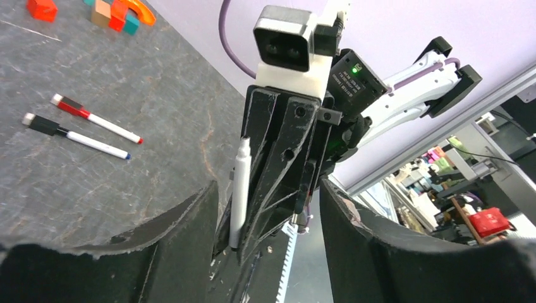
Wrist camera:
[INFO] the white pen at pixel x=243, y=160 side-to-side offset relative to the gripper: left by 1.6 cm
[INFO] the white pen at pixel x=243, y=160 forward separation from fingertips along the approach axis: 2.3 cm
